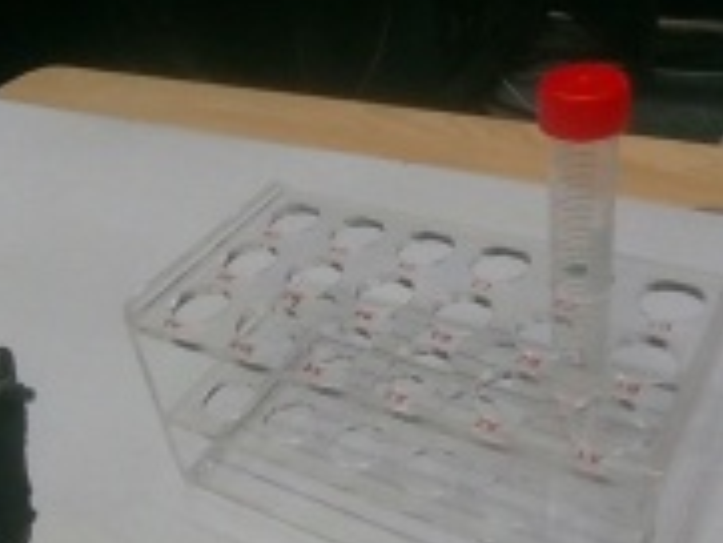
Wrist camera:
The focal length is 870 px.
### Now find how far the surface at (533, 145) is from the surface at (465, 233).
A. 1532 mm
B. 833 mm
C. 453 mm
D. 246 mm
D.

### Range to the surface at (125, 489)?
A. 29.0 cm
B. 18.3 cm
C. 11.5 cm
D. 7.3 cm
A.

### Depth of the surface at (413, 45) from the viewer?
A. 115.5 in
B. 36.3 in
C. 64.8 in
C.

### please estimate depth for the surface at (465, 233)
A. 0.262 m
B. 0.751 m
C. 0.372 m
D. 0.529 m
A.

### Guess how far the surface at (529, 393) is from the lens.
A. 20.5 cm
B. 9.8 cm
A.

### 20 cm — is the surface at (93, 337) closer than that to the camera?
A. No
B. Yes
A.

